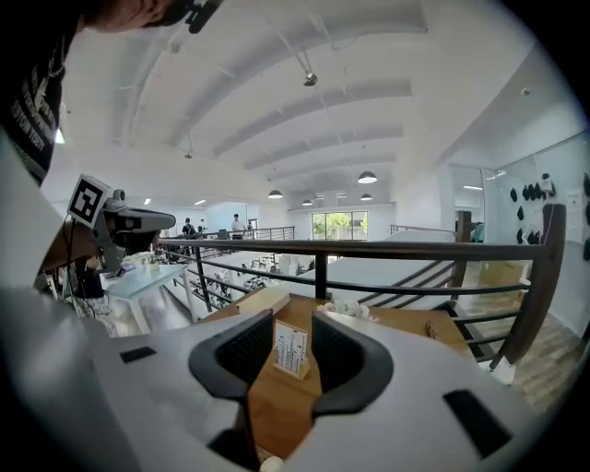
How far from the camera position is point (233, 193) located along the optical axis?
15.491 ft

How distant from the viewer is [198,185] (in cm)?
379.5

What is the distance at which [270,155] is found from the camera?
4416 millimetres

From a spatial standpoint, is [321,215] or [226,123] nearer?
[226,123]

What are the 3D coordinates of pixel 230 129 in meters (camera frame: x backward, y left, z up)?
(-2.859, 1.699, 2.891)

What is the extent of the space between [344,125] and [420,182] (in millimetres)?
2381

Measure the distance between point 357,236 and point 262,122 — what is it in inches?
205.54

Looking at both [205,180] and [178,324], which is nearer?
[178,324]

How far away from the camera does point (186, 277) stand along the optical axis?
1.266 meters

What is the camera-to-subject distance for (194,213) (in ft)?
16.580

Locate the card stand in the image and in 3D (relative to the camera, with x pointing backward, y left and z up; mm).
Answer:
(291,350), at (-294, 9, -274)

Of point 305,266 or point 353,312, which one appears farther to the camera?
point 305,266

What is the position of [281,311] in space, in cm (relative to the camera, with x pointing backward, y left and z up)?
(-58.6, 6.2, -31.6)

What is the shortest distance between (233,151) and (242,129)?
110.5 centimetres

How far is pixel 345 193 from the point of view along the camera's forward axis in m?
5.661

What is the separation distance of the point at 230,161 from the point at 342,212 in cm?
492.7

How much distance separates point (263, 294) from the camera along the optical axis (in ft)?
2.178

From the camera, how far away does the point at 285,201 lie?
19.968 ft
